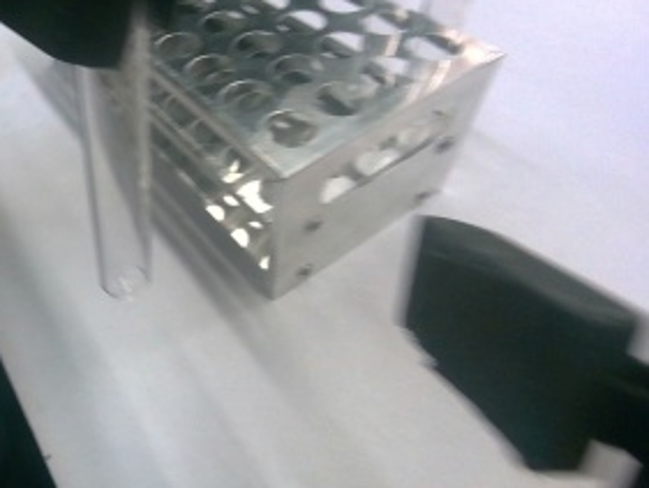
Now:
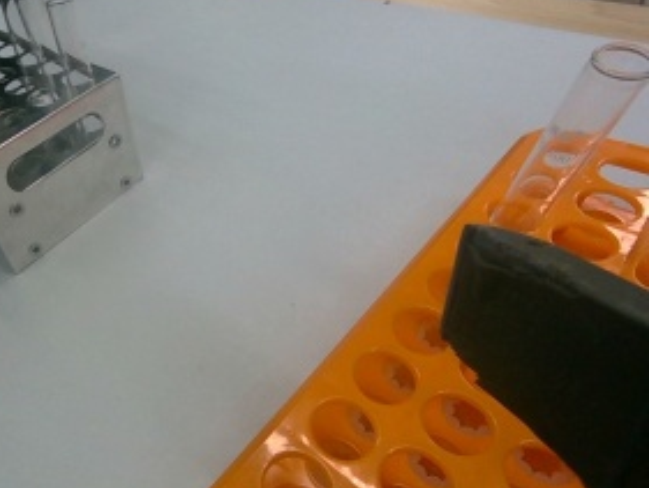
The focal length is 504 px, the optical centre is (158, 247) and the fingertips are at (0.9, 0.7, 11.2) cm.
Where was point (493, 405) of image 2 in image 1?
out of view
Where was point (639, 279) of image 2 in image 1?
out of view
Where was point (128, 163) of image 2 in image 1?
[438, 172]
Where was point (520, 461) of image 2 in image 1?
out of view
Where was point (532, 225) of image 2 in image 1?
out of view
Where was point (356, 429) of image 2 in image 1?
out of view
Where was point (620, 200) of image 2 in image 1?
out of view
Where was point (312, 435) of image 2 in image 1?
out of view
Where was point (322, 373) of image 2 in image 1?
out of view
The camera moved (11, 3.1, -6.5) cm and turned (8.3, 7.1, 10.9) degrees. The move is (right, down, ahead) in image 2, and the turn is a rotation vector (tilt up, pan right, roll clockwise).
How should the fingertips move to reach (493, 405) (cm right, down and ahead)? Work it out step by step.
Match in image 1: out of view, so can't triangulate
Depth ≈ 14.4 cm
Right of the camera ≈ 9.7 cm
Down from the camera ≈ 4.6 cm
From the fingertips = (right, down, depth) - fingertips = (9.7, 4.6, 14.4) - (0.9, 0.7, 11.2) = (8.8, 3.9, 3.2) cm
Between the fingers? no
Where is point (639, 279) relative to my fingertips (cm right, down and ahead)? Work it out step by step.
Match in image 1: out of view, so can't triangulate
Depth ≈ 16.3 cm
Right of the camera ≈ 15.7 cm
Down from the camera ≈ 1.1 cm
From the fingertips = (right, down, depth) - fingertips = (15.7, 1.1, 16.3) - (0.9, 0.7, 11.2) = (14.8, 0.4, 5.1) cm
Between the fingers? no
